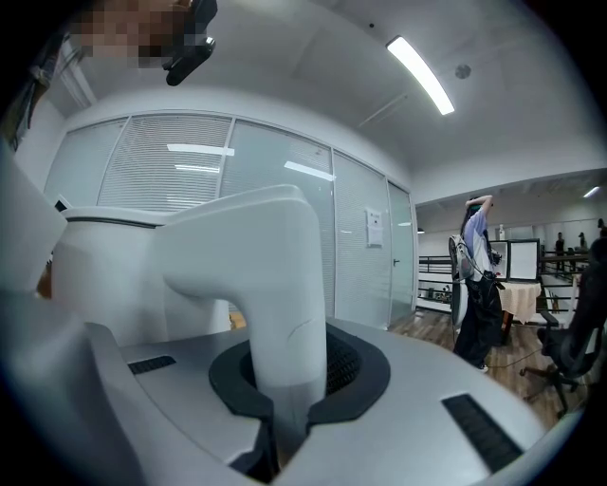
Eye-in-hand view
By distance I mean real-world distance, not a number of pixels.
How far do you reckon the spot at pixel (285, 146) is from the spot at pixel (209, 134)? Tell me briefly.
roughly 2.3 ft
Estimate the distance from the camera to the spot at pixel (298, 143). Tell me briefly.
4.3 ft.
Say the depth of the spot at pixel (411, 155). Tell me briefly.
7.9 ft from the camera.
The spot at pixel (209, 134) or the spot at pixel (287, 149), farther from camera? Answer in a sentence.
The spot at pixel (287, 149) is further.
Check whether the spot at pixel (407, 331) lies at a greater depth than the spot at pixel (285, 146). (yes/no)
Yes
